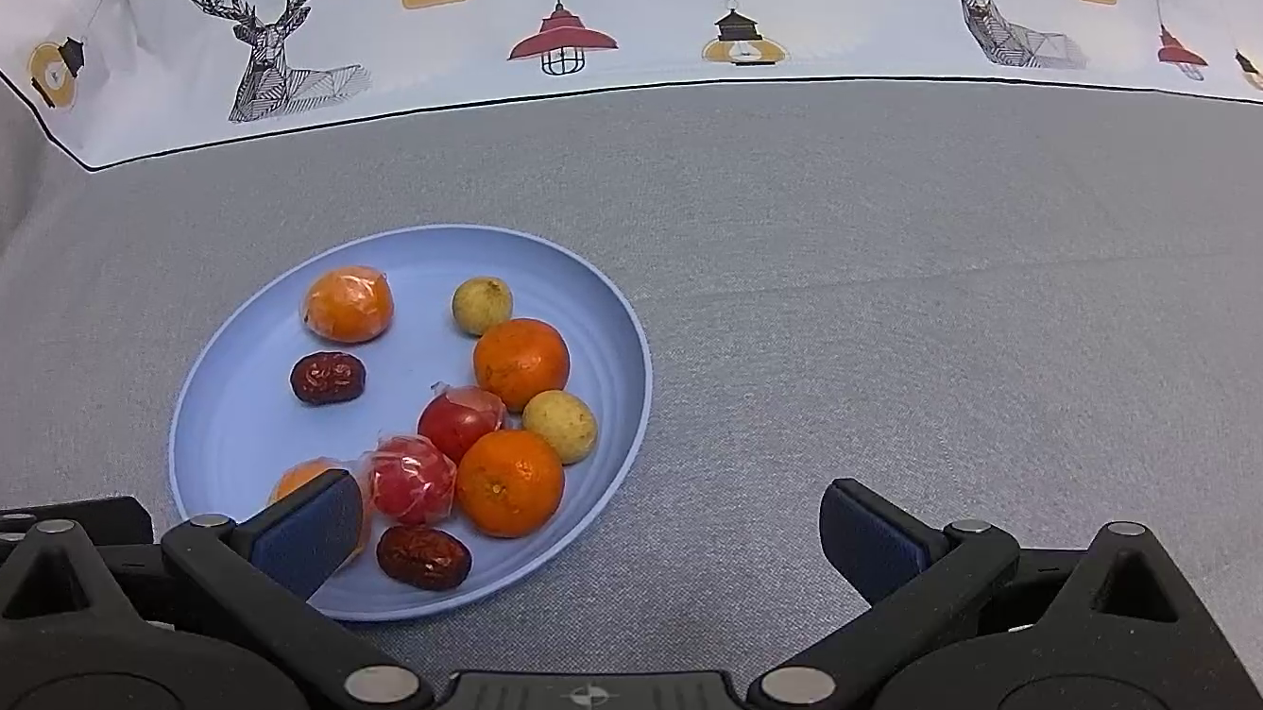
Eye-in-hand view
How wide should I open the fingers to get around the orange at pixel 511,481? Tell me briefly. Somewhere near 36 mm.
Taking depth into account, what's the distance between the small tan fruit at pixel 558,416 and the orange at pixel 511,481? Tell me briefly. It comes to 34 mm.
